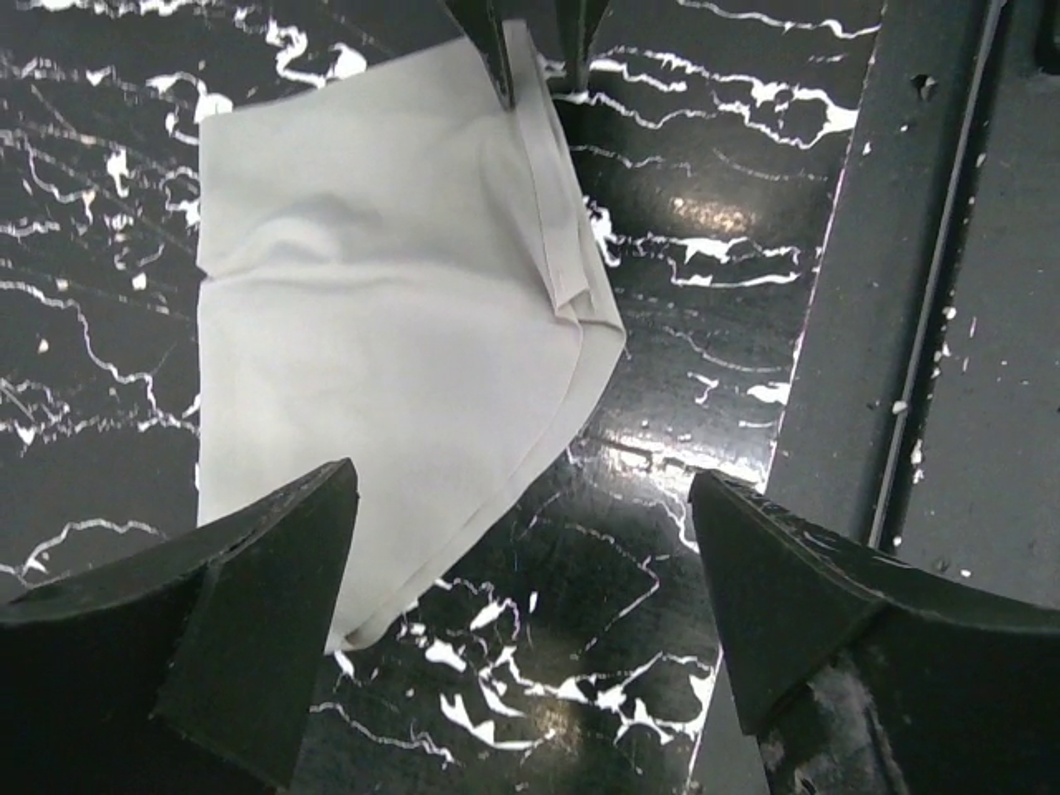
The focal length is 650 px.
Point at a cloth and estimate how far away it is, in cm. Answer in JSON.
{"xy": [381, 315], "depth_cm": 24.5}
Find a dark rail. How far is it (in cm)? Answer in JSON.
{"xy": [928, 332], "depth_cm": 22.4}
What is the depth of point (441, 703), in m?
0.219
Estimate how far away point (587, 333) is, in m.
0.234
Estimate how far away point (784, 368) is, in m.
0.222
